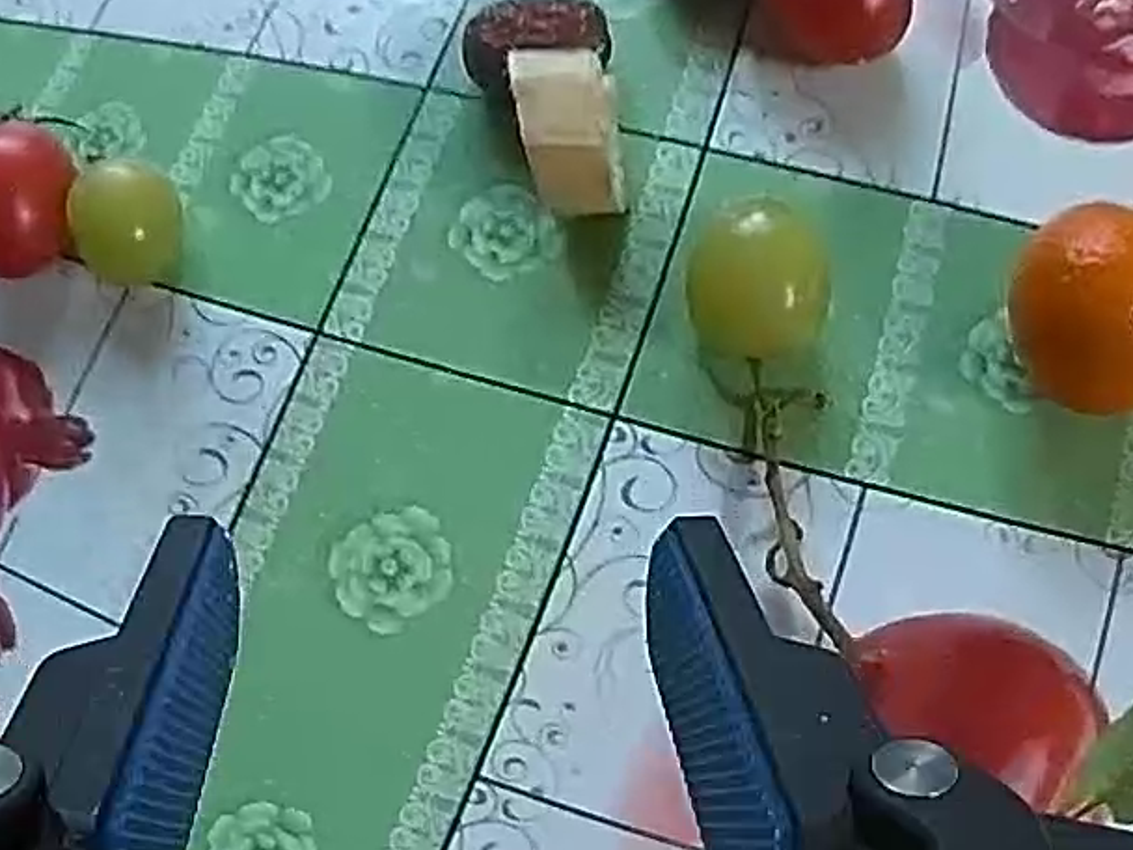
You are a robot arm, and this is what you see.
Operator: Would a gripper nudging the small orange near (1102,302) straight to the image's closest side edge push it right or left?
Robot: right
Operator: Should a gripper that must stay clear of the small orange near (1102,302) avoid moving right from the green grape near (761,260), as seen by the camera?
Robot: yes
